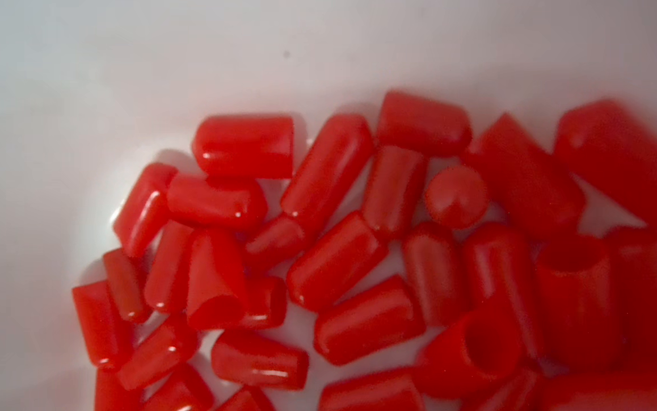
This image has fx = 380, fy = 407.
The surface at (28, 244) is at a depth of 0.085 m.
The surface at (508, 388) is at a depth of 0.074 m.
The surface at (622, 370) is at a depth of 0.068 m.
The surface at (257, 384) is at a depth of 0.088 m.
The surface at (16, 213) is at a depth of 0.080 m.
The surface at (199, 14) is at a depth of 0.056 m.
